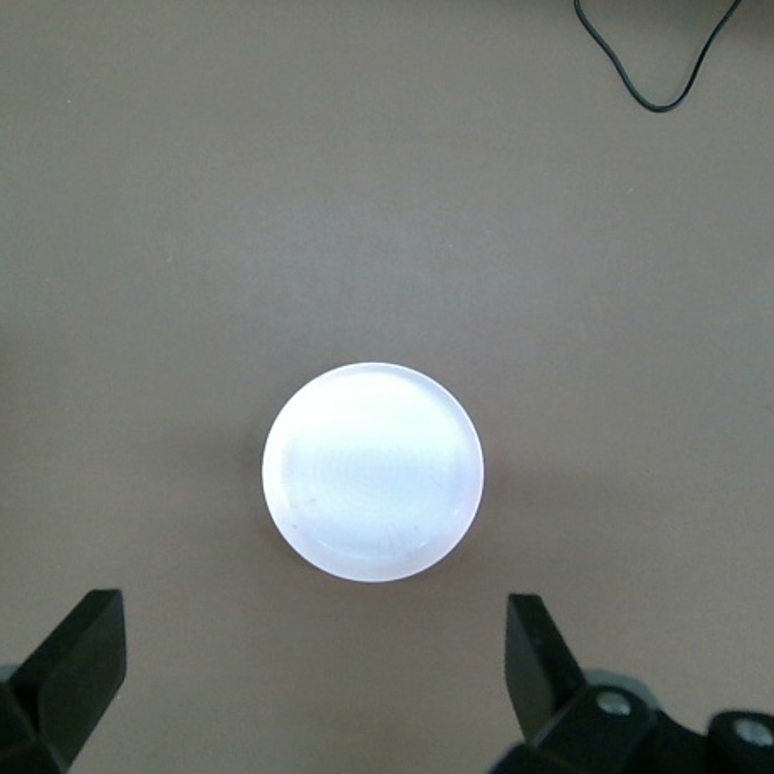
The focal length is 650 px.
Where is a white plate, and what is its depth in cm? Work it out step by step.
Position in the image: (373, 462)
Opposite edges: (295, 394), (451, 550)
Span in the image = √((451 − 295)² + (550 − 394)²) = 221 px
Actual span ≈ 18.5 cm
Depth = focal length × actual span / span in the image = 650 × 18.5 / 221 = 54.4 cm
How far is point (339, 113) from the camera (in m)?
0.549
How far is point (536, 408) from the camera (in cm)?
55.5
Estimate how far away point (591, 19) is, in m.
0.541
